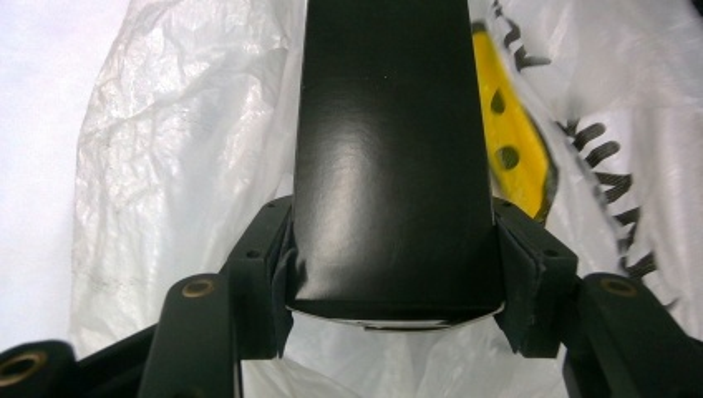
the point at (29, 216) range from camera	19.7 centimeters
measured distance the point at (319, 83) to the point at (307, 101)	0.6 centimeters
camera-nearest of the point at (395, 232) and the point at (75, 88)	the point at (395, 232)
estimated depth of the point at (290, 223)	8.9 centimeters
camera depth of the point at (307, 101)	9.7 centimeters
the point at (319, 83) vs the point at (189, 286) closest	the point at (189, 286)
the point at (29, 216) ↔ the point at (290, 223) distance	19.5 centimeters
